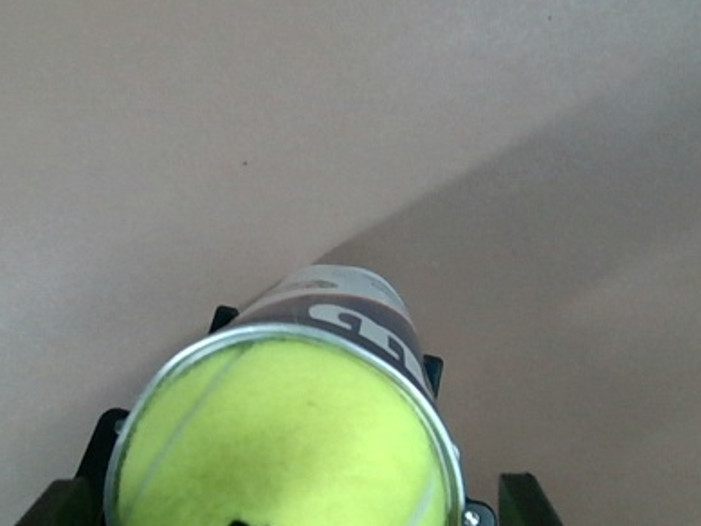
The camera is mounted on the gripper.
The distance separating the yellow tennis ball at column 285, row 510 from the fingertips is 0.026 m.
